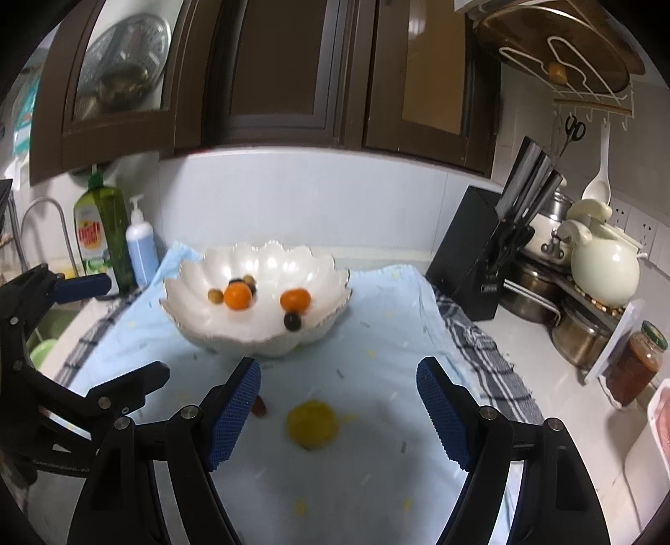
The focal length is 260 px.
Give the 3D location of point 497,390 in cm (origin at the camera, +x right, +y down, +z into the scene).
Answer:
(22.1, 14.2, 29.0)

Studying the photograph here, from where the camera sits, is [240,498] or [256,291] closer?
[240,498]

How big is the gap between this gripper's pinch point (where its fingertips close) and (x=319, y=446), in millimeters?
148

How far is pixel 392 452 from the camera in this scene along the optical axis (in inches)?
8.44

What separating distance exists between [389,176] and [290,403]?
432 mm

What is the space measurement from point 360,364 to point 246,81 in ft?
2.130

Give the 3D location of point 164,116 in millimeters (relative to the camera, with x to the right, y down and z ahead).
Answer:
(-296, -292, 289)

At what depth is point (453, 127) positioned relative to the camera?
495mm

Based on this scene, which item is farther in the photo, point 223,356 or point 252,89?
point 252,89

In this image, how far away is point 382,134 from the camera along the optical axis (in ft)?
1.570

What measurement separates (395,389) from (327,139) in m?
0.537

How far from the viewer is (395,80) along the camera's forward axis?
16.30 inches

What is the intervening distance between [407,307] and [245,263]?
31.1cm

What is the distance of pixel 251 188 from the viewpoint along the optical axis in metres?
0.438

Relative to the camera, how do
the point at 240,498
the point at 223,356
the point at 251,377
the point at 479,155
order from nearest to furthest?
the point at 251,377 < the point at 240,498 < the point at 223,356 < the point at 479,155

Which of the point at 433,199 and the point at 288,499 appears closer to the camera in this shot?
the point at 288,499

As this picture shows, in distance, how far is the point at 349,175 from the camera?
1.498ft

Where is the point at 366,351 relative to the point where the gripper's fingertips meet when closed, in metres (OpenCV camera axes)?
(0.037, 0.050, 0.215)

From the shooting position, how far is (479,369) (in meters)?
0.322

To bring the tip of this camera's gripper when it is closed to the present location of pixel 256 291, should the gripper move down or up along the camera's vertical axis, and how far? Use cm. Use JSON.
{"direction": "up", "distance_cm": 3.1}

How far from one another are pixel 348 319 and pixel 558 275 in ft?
1.364

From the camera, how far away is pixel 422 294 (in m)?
0.461

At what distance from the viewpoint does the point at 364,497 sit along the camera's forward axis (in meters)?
0.172

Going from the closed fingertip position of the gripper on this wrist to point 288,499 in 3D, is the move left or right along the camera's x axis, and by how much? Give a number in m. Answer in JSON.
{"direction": "left", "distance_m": 0.044}

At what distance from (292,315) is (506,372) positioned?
1.095 ft

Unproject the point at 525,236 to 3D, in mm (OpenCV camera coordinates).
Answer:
(297, -83, 327)

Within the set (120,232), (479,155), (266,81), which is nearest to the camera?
(120,232)
